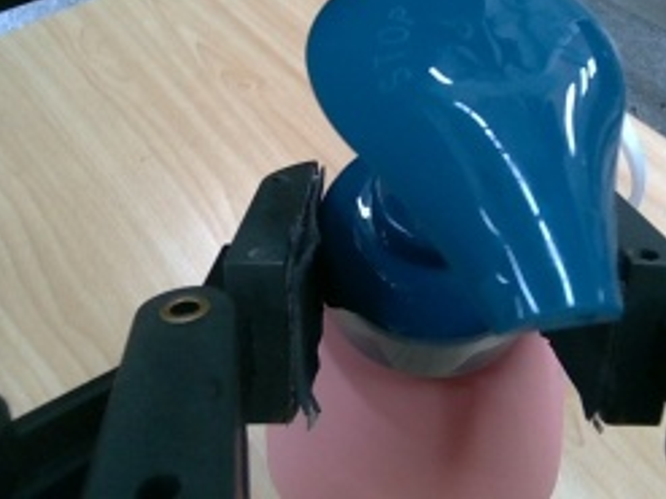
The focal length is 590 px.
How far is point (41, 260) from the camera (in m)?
0.34
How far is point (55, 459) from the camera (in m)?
0.06
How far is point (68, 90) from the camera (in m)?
0.42
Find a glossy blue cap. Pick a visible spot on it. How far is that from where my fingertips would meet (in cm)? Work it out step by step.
Where the fingertips would meet: at (422, 209), depth ~ 11.2 cm
Glossy blue cap: at (467, 76), depth ~ 6.5 cm
Ahead = object depth - fingertip depth = 6.5 - 11.2 = -4.7 cm
Right of the fingertips ~ 0.1 cm
Down from the fingertips ~ -1.7 cm
Total distance = sqrt(ahead**2 + right**2 + down**2) = sqrt((-4.7)**2 + 0.1**2 + (-1.7)**2) = 5.0 cm
